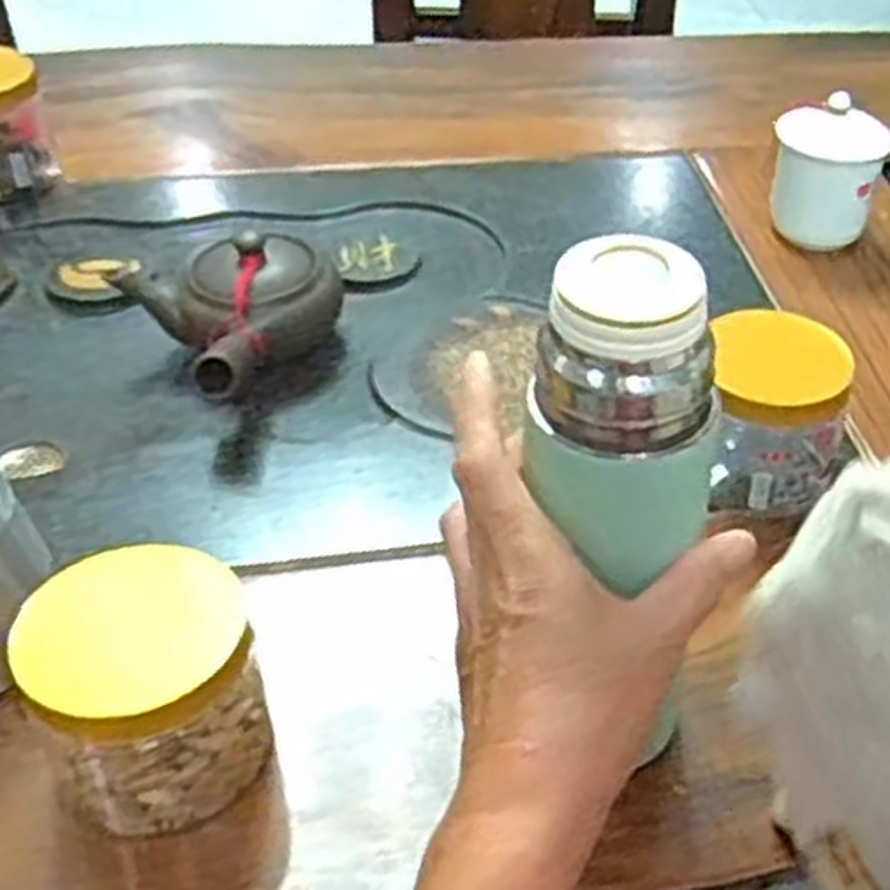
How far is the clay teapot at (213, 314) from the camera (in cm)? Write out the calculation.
Endpoints: (171, 338), (322, 251)
Actual size ≈ 10.4 cm
Size in pixels = √((322 - 171)² + (338 - 251)²) = 174 px
Focal length ≈ 1160 px
Depth = focal length × actual size / size in pixels = 1160 × 10.4 / 174 = 69.3 cm
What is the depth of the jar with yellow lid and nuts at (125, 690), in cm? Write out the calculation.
Endpoints: (140, 544), (140, 838)
Actual size ≈ 11.7 cm
Size in pixels = 838 - 544 = 294 px
Depth = focal length × actual size / size in pixels = 1160 × 11.7 / 294 = 46.2 cm
